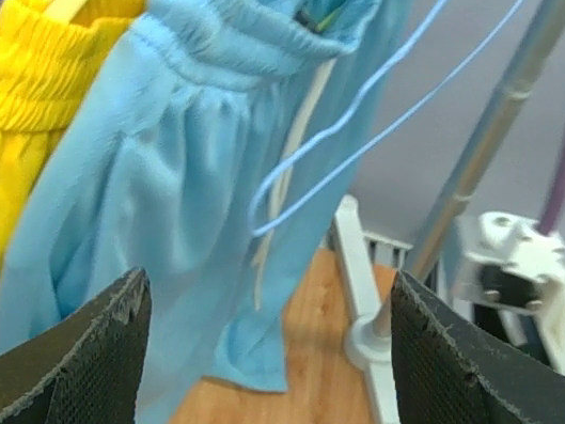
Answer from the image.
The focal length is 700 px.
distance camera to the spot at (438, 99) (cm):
72.3
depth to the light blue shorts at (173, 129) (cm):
27.9
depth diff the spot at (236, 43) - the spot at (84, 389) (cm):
19.7
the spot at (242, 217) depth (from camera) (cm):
45.9
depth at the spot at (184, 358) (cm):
50.7
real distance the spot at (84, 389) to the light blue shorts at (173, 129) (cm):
19.2
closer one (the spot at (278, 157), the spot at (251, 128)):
spot at (251, 128)
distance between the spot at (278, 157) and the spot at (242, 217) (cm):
4.6
